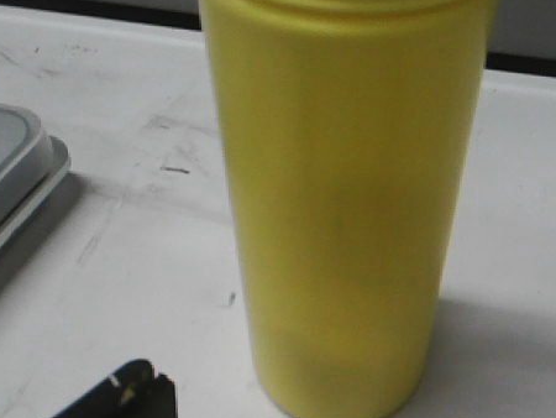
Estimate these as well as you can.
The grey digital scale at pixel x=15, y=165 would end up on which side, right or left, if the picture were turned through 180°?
right
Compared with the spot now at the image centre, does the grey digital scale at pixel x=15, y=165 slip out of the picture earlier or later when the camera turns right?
earlier
